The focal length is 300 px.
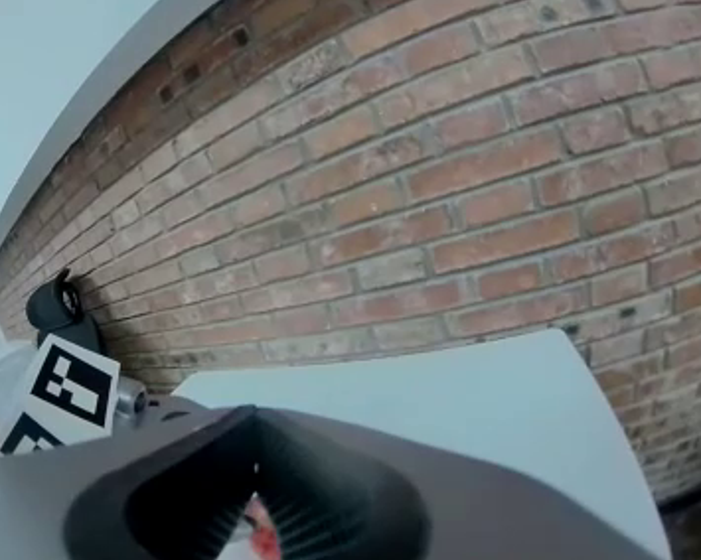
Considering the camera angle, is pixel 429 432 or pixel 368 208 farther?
pixel 368 208

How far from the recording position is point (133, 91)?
439 millimetres

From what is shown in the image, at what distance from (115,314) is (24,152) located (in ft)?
1.678

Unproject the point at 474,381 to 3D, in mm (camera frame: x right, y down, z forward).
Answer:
(179, 142, 417)

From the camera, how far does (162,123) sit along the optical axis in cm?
45.8

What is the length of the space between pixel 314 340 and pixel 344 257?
0.177m

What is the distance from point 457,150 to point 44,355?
50.0 cm

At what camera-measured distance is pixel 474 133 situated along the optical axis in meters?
0.390

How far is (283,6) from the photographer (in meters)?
0.354

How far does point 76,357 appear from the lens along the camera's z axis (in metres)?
0.147

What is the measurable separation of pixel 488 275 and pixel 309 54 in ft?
1.406

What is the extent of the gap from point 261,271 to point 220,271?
97 millimetres

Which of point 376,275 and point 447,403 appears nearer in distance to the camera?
point 447,403

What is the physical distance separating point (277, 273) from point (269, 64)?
1.178 feet

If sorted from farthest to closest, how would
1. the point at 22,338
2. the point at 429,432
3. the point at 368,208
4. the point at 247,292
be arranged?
1. the point at 22,338
2. the point at 247,292
3. the point at 368,208
4. the point at 429,432

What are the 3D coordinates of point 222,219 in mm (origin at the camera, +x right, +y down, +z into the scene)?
(-236, -114, 513)

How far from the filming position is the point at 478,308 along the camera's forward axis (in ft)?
1.568

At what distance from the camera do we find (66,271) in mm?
606

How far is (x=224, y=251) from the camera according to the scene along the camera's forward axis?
538mm

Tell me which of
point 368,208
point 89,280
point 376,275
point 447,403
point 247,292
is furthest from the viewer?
point 89,280

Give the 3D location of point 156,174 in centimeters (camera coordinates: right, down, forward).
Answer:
(-38.9, -22.1, 50.4)

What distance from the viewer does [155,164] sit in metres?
0.496
